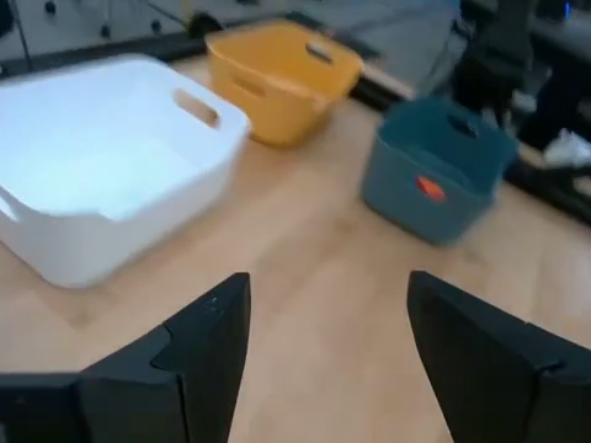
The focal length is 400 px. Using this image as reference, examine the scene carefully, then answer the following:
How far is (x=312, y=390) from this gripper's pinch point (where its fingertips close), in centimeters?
19.2

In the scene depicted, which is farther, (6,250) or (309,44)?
(309,44)

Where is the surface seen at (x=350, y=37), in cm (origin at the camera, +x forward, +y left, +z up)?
(352.7, -48.0, 162.2)

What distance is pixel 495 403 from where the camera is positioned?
68 millimetres

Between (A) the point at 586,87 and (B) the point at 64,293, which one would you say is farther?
(A) the point at 586,87

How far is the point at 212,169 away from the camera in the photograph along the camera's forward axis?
1.068ft

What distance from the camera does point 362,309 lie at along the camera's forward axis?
34.4 cm

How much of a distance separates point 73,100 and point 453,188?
344 mm

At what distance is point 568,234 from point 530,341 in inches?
23.43

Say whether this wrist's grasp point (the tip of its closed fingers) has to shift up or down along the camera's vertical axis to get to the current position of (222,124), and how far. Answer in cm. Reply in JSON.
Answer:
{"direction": "up", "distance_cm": 10.7}

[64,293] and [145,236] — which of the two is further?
[145,236]

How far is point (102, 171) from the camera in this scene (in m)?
0.36

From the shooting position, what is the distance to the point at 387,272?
0.39 m

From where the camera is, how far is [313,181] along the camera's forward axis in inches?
18.13

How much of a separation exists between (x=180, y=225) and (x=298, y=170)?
17.2 cm

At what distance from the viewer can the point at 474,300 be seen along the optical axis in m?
0.09

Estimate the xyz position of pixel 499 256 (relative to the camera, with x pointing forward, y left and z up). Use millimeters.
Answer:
(467, -238, -41)

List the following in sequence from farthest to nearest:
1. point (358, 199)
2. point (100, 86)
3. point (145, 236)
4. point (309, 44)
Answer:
1. point (309, 44)
2. point (358, 199)
3. point (100, 86)
4. point (145, 236)

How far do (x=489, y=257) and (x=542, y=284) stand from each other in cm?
6.6

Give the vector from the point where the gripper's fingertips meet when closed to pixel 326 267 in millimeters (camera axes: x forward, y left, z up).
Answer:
(257, -20, -22)

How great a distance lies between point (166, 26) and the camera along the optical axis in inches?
108.16

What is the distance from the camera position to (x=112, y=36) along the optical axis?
2387 mm

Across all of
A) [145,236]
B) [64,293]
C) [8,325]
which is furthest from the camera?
[145,236]

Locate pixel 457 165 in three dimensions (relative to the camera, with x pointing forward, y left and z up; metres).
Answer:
(0.543, -0.219, 0.076)

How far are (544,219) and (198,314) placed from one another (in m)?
0.62

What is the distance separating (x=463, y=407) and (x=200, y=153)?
0.35 meters

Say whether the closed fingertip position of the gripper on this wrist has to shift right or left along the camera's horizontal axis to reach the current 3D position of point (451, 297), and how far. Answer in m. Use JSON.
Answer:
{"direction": "right", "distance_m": 0.026}
